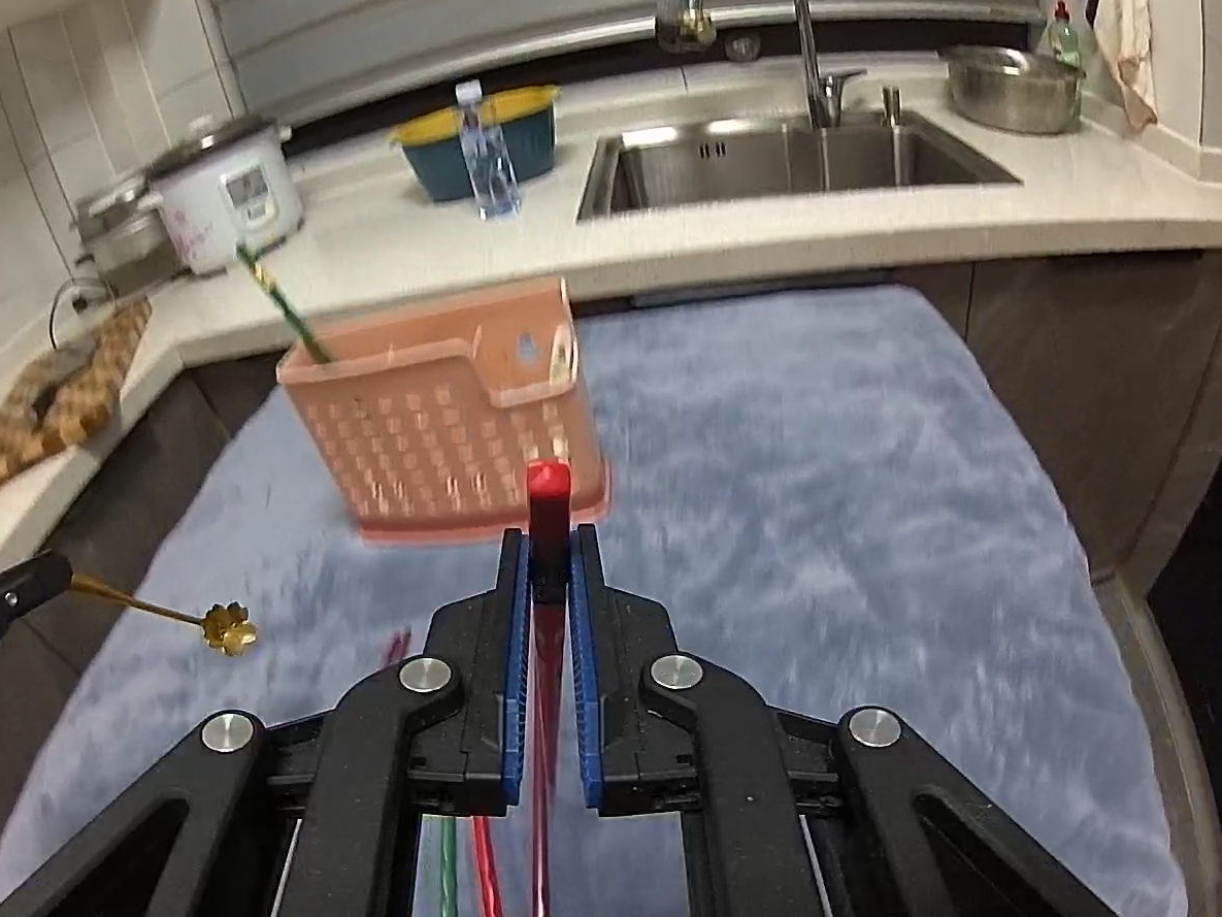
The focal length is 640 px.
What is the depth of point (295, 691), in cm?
34.2
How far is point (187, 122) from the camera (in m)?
1.166
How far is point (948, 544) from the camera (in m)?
0.310
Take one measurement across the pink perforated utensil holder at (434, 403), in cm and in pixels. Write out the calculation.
Physical size: about 16.2 cm
Edge pixels: (416, 304), (468, 539)
Size in pixels = sqrt((468 - 416)^2 + (539 - 304)^2) = 241 px
